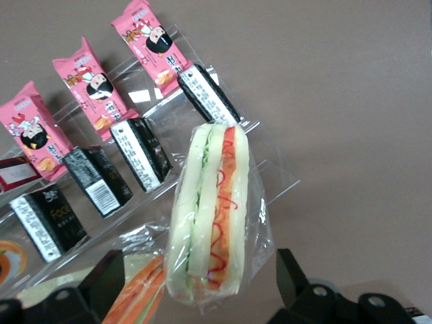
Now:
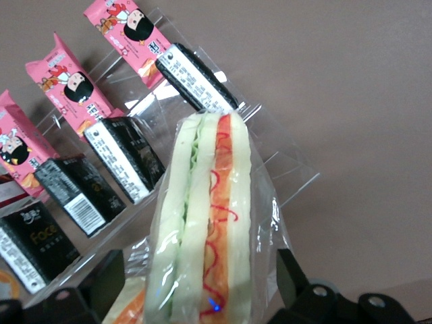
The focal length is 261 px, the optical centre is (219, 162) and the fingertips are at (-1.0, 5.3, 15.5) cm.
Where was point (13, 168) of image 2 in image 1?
[31, 152]
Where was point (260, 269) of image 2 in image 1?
[247, 252]
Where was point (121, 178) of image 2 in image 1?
[138, 170]
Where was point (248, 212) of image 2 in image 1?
[245, 204]
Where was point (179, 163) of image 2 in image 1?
[194, 162]
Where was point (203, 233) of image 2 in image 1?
[211, 216]
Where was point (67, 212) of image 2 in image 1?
[88, 194]
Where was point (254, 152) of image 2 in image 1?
[251, 159]
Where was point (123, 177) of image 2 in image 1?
[140, 169]
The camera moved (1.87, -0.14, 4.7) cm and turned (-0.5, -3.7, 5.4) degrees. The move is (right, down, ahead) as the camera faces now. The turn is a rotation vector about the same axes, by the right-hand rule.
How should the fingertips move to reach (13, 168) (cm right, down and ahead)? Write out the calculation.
In image 1: (31, 152)
Lens distortion: small
Without the rotation = (31, 152) rotated by (0.5, 3.7, -5.4) degrees = (55, 166)
Shift in x = 55 - 13 = 42 px
Pixels from centre = 55 - 219 = -164 px
Depth = (focal length * move right - pixels from centre * move ahead) / shift = (261 * 1.87 - (-164) * 4.7) / 42 = (488.07 - (-770.8)) / 42 = 1258.87 / 42 = 30.0 cm
Right of the camera ≈ -23.9 cm
Down from the camera ≈ 0.7 cm
From the fingertips = (right, down, depth) - fingertips = (-23.9, 0.7, 30.0) - (-1.0, 5.3, 15.5) = (-22.9, -4.6, 14.5) cm
Would the fingertips close on that exact spot? no
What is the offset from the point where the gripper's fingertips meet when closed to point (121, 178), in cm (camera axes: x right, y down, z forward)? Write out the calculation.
In image 1: (138, 170)
Lens distortion: small
Without the rotation = (138, 170) rotated by (0.5, 3.7, -5.4) degrees = (157, 174)
Shift in x = 157 - 121 = 36 px
Pixels from centre = 157 - 219 = -62 px
Depth = (focal length * move right - pixels from centre * move ahead) / shift = (261 * 1.87 - (-62) * 4.7) / 36 = (488.07 - (-291.4)) / 36 = 779.47 / 36 = 21.7 cm
Right of the camera = (x - centre x) * depth / focal length = (121 - 219) * 21.7 / 261 = -8.1 cm
Down from the camera = (y - centre y) * depth / focal length = (178 - 162) * 21.7 / 261 = 1.3 cm
From the fingertips = (right, down, depth) - fingertips = (-8.1, 1.3, 21.7) - (-1.0, 5.3, 15.5) = (-7.1, -4.0, 6.2) cm
Would the fingertips close on that exact spot? no
